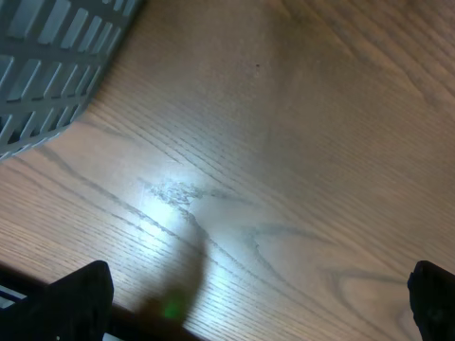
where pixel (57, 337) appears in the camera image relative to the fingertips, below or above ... Below
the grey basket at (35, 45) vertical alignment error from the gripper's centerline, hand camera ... Up by 61 millimeters
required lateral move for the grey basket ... Left
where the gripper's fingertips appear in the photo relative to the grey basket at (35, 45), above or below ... Below
